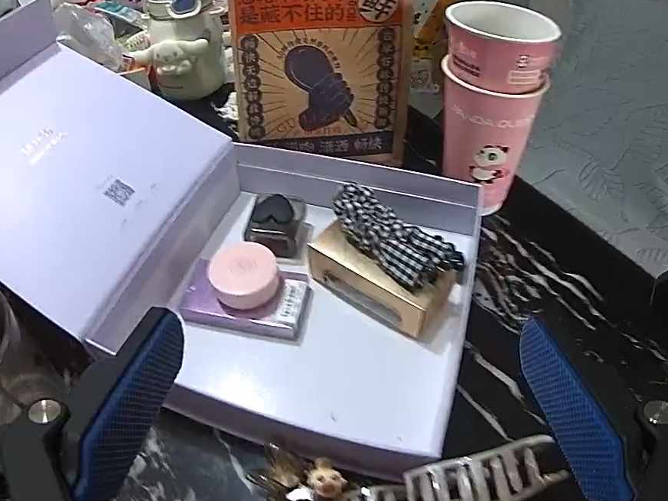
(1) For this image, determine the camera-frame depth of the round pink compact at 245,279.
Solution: Somewhere near 0.313 meters.
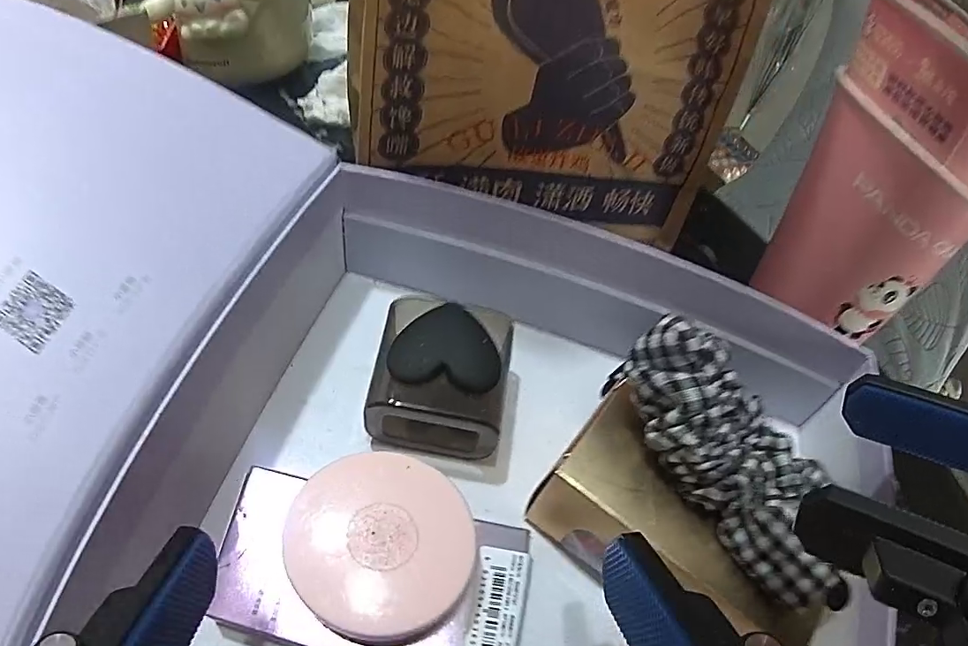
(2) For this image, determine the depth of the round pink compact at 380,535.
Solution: Somewhere near 0.132 meters.
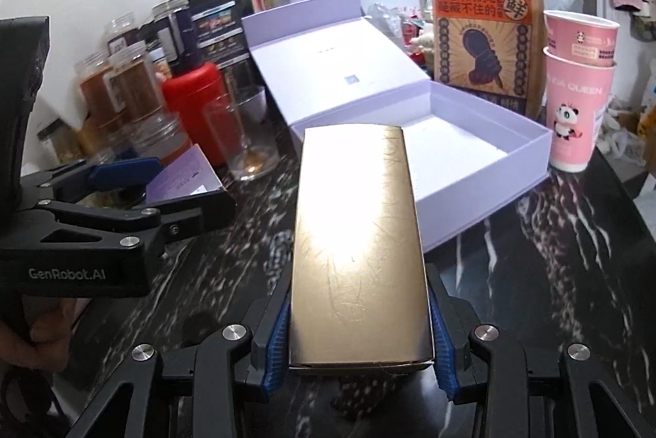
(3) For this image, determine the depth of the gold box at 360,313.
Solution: Somewhere near 0.093 meters.
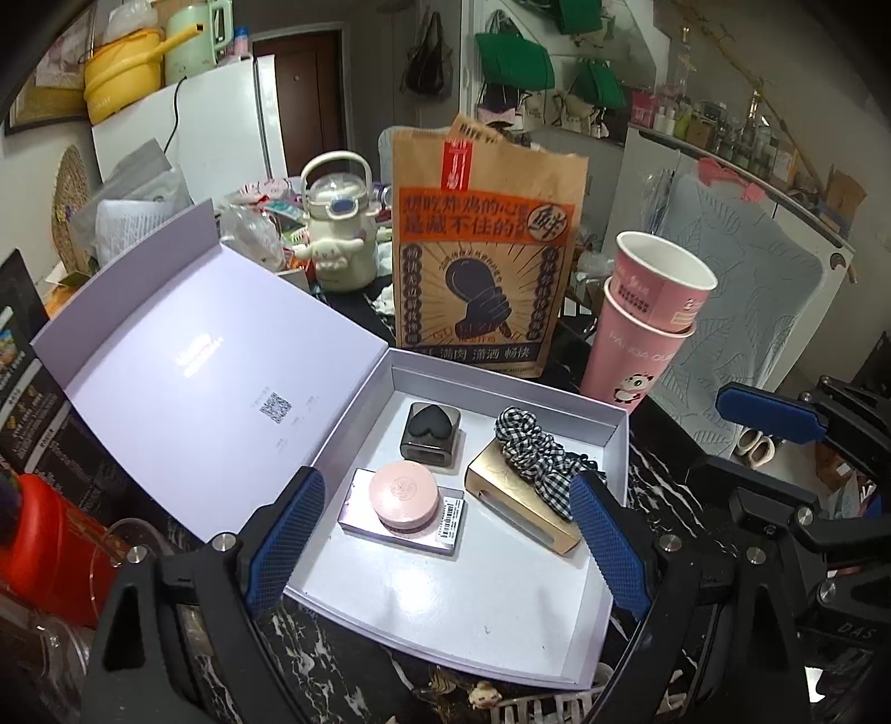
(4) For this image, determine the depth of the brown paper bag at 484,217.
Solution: Somewhere near 0.234 meters.
